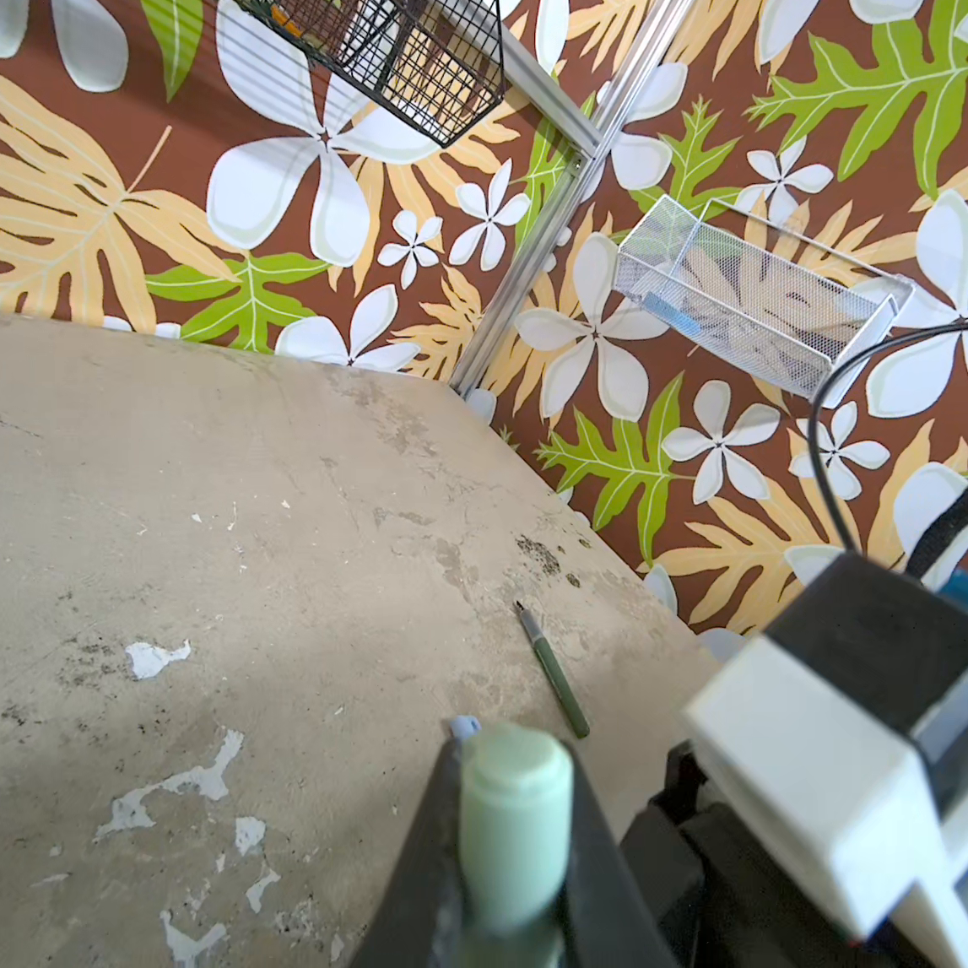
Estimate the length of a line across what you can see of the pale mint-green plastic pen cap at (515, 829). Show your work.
True span ≈ 1.3 cm
Edges: (459, 827), (569, 832)
Span in the image = √((569 - 459)² + (832 - 827)²) = 110 px
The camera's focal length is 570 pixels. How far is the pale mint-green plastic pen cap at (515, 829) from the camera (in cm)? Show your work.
Distance = focal length · true span / span in the image = 570 · 1.3 / 110 = 6.7 cm
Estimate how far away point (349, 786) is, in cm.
29.7
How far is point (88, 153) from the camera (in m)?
0.45
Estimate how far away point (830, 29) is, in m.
0.65
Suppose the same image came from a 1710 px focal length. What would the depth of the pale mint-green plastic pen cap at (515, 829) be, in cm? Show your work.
Distance = focal length · true span / span in the image = 1710 · 1.3 / 110 = 20.2 cm
